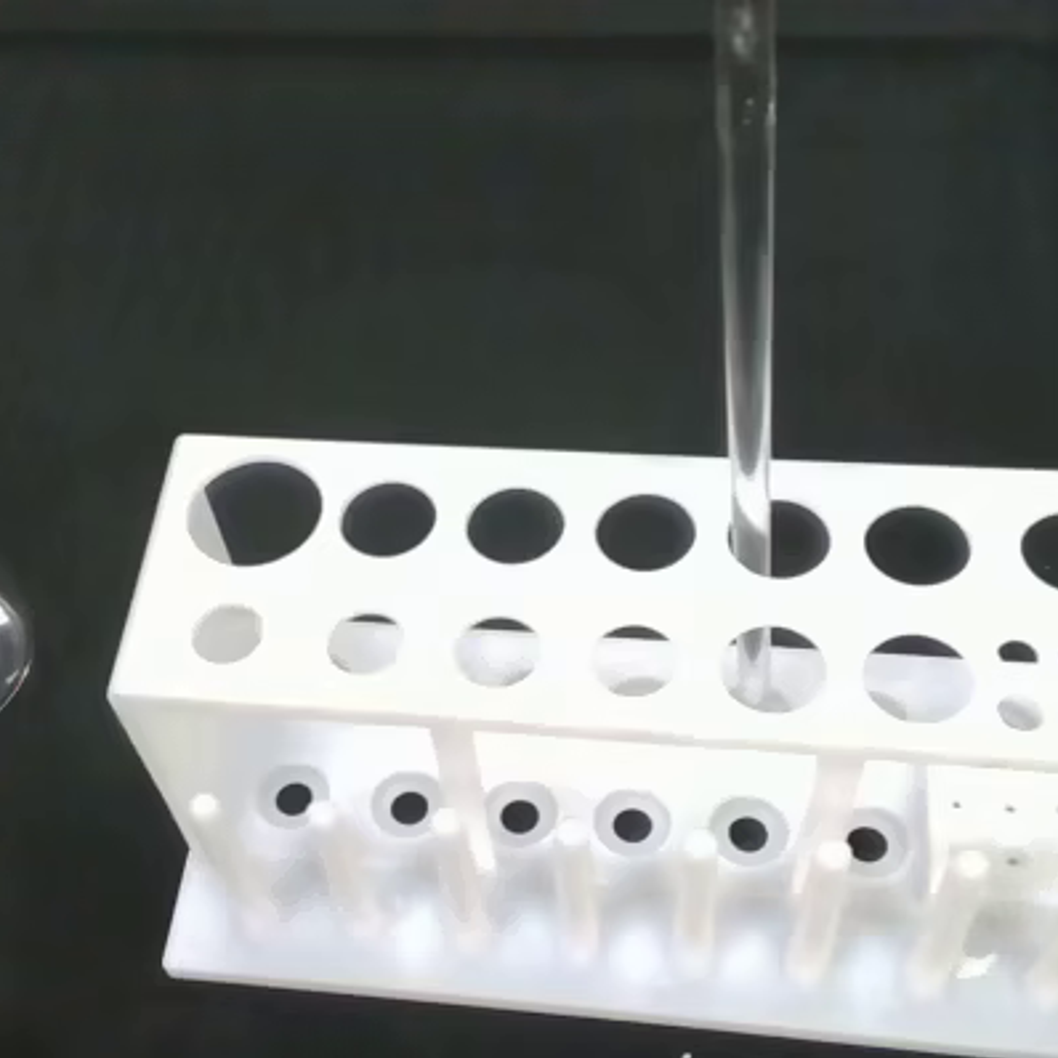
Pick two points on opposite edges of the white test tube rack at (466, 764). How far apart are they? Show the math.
Real size ≈ 13.2 cm
Edge pixels: (664, 1022), (687, 459)
Size in the image = sqrt((687 - 664)^2 + (1022 - 459)^2) = 563 px
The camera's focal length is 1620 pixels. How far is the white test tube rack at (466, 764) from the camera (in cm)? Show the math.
Depth = focal length * real size / size in the image = 1620 * 13.2 / 563 = 38.0 cm
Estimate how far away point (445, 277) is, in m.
0.518
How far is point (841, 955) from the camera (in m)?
0.382
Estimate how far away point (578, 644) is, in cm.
33.8
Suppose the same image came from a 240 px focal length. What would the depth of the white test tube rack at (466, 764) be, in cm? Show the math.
Depth = focal length * real size / size in the image = 240 * 13.2 / 563 = 5.6 cm
